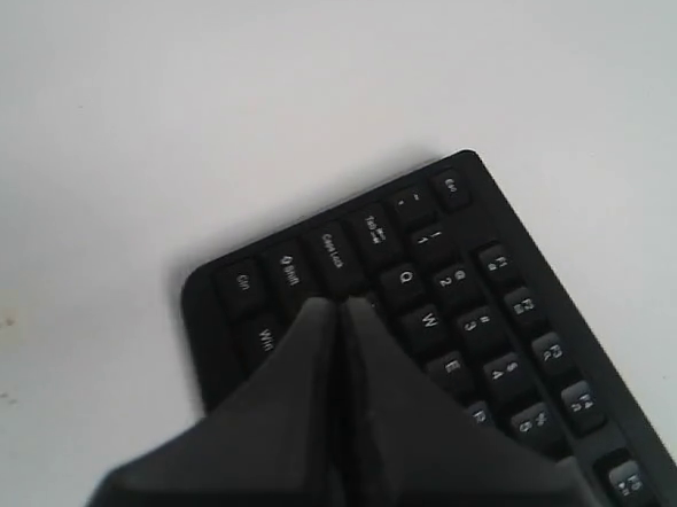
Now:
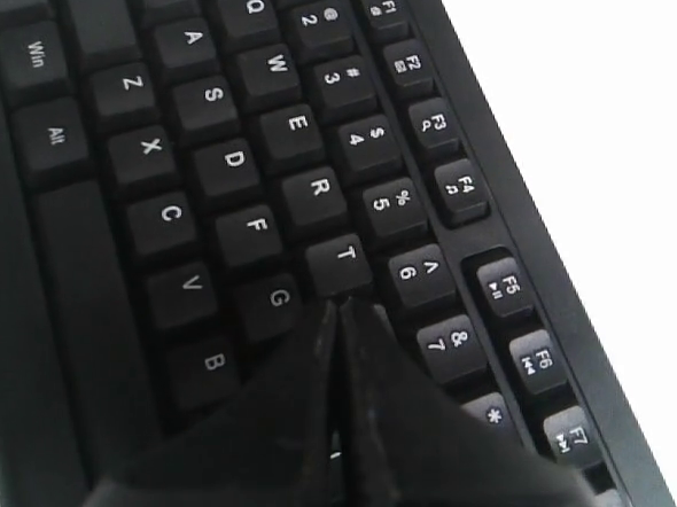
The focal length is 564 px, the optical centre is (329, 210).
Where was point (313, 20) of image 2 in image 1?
[449, 281]
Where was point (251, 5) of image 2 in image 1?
[403, 276]
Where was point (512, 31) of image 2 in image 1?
[590, 245]
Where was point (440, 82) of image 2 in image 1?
[550, 315]
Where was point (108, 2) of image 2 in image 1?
[307, 290]
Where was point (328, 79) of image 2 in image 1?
[469, 327]
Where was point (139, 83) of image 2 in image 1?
hidden
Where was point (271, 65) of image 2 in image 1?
[426, 322]
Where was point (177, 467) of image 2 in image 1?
on the gripper
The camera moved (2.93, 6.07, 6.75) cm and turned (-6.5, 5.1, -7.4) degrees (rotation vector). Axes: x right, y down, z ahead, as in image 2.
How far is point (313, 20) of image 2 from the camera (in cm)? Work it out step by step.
Same point in image 1: (449, 281)
Lens distortion: small
Corrected for the turn = (449, 281) rotated by (6.5, -5.1, 7.4) degrees = (391, 228)
Shift in y = 228 - 20 = 208 px
Pixels from centre = 228 - 210 = 18 px
Depth = (focal length · move down - pixels from centre · move ahead) / shift = (564 · 6.07 - 18 · 6.75) / 208 = (3423.48 - 121.5) / 208 = 3301.98 / 208 = 15.9 cm
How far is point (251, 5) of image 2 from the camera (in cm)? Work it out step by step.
Same point in image 1: (403, 276)
Lens distortion: small
Corrected for the turn = (403, 276) rotated by (6.5, -5.1, 7.4) degrees = (347, 217)
Shift in y = 217 - 5 = 212 px
Pixels from centre = 217 - 210 = 7 px
Depth = (focal length · move down - pixels from centre · move ahead) / shift = (564 · 6.07 - 7 · 6.75) / 212 = (3423.48 - 47.25) / 212 = 3376.23 / 212 = 15.9 cm
